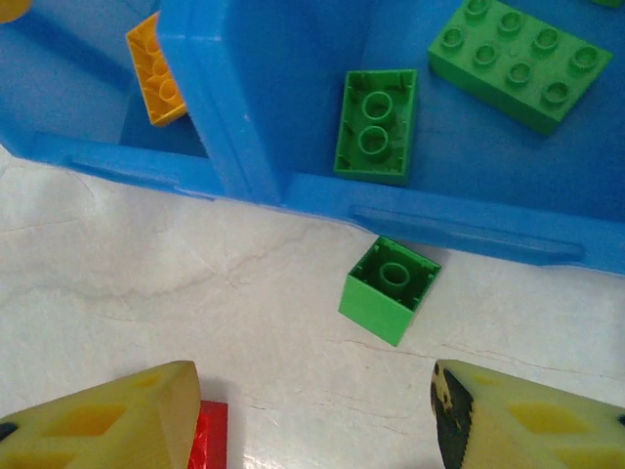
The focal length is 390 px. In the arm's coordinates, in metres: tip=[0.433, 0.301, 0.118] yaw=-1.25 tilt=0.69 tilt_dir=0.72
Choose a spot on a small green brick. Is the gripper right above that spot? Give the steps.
Small green brick: pixel (389, 288)
Spot straight below the gripper: (377, 339)
Gap right in the image ~ 0.009 m
Gap up in the image ~ 0.024 m
Image right, in the arm's axes = (cos(yaw), sin(yaw)) = (cos(-1.25), sin(-1.25)) = (0.315, -0.949)
Image up, in the arm's axes = (-sin(yaw), cos(yaw)) = (0.949, 0.315)
Move = gap right * image right + gap up * image up = 0.009 * (0.315, -0.949) + 0.024 * (0.949, 0.315) = (0.026, -0.001) m
New position = tip + move = (0.433, 0.301) + (0.026, -0.001) = (0.459, 0.300) m
Distance to move = sqrt(0.026**2 + (-0.001)**2) = 0.026 m
Lined up (within 0.02 m)? 0.026 >= 0.02, so no
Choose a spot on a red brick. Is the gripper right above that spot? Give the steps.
Red brick: pixel (207, 435)
Spot straight below the gripper: (377, 339)
Gap right in the image ~ -0.085 m
Gap up in the image ~ -0.047 m
Image right, in the arm's axes = (cos(yaw), sin(yaw)) = (cos(-1.25), sin(-1.25)) = (0.315, -0.949)
Image up, in the arm's axes = (-sin(yaw), cos(yaw)) = (0.949, 0.315)
Move = gap right * image right + gap up * image up = -0.085 * (0.315, -0.949) + (-0.047) * (0.949, 0.315) = (-0.071, 0.066) m
New position = tip + move = (0.433, 0.301) + (-0.071, 0.066) = (0.362, 0.367) m
Distance to move = sqrt((-0.071)**2 + 0.066**2) = 0.097 m
Lined up (within 0.02 m)? 0.097 >= 0.02, so no
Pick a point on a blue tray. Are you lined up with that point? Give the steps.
Blue tray: pixel (469, 230)
Spot straight below the gripper: (377, 339)
Gap right in the image ~ 0.040 m
Gap up in the image ~ 0.042 m
Image right, in the arm's axes = (cos(yaw), sin(yaw)) = (cos(-1.25), sin(-1.25)) = (0.315, -0.949)
Image up, in the arm's axes = (-sin(yaw), cos(yaw)) = (0.949, 0.315)
Move = gap right * image right + gap up * image up = 0.040 * (0.315, -0.949) + 0.042 * (0.949, 0.315) = (0.052, -0.025) m
New position = tip + move = (0.433, 0.301) + (0.052, -0.025) = (0.485, 0.276) m
Distance to move = sqrt(0.052**2 + (-0.025)**2) = 0.058 m
Lined up (within 0.02 m)? 0.058 >= 0.02, so no
